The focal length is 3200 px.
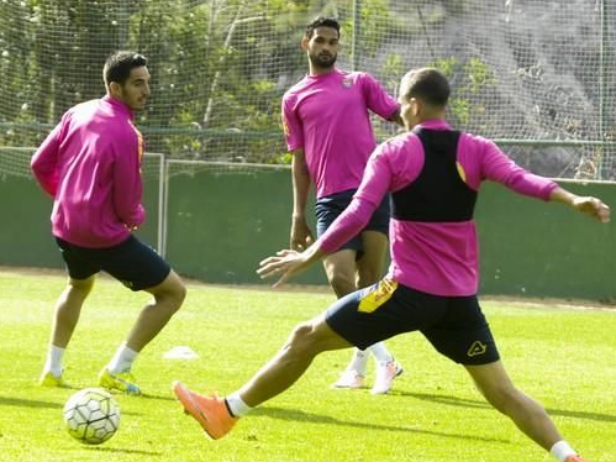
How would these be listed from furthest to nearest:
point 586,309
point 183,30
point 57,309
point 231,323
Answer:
point 183,30 → point 586,309 → point 231,323 → point 57,309

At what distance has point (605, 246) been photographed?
38265mm

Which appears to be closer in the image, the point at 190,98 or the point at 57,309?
the point at 57,309

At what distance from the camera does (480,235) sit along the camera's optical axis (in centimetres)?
3942

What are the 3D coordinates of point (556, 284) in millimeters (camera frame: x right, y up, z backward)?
(2990, -647, -38575)

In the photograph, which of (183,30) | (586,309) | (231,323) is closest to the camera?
(231,323)

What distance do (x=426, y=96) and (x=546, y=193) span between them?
3.05 feet

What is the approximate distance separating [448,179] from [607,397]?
7.81 m

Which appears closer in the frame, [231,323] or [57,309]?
[57,309]

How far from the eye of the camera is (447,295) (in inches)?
547

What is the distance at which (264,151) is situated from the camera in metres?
42.7

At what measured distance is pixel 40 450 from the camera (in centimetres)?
1553

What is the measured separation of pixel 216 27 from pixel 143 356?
19.7 meters

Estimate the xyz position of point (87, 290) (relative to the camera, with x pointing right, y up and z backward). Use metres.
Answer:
(-1.42, -0.38, -20.54)

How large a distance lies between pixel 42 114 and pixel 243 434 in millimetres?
28134

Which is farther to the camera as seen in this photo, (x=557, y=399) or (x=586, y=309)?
(x=586, y=309)

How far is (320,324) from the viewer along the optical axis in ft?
47.1

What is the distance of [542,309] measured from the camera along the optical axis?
36355mm

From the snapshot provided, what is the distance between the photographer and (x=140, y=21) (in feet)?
145

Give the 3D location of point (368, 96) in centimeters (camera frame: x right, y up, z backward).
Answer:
(40, 88, -2113)

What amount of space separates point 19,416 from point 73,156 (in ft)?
8.20

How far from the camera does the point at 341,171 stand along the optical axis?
2083 cm

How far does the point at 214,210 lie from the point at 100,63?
324cm
